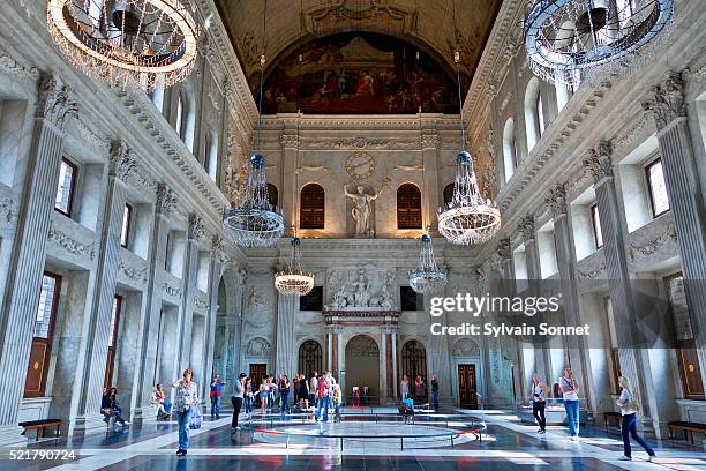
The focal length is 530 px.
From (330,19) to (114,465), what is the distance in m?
21.7

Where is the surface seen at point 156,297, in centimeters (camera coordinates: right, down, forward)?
(-485, 152, 1319)

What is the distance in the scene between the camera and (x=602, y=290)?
12492 millimetres

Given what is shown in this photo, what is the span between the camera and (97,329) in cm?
1055

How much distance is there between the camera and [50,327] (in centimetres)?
1007

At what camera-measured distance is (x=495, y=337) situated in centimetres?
2056

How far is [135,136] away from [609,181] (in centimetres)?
1045

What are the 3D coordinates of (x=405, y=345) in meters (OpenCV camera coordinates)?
(2.15, 4.51, 21.89)

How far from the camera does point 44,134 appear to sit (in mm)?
8875

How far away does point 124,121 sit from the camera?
11.6 metres

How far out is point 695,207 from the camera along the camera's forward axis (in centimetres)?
862

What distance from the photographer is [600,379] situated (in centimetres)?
1230

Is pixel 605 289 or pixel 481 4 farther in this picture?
pixel 481 4

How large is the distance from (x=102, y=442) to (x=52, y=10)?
6535 millimetres

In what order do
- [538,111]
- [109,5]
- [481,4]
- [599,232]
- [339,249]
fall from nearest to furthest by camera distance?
[109,5], [599,232], [538,111], [481,4], [339,249]

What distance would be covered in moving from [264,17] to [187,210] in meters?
9.84

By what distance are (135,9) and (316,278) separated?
12.8 metres

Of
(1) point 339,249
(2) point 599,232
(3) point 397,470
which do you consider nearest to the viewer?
(3) point 397,470

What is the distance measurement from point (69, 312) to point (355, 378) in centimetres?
1373

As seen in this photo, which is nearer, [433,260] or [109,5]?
[109,5]

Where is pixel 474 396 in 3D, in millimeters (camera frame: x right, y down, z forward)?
(4839, 6399, 21250)

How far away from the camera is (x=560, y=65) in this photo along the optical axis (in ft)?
26.3
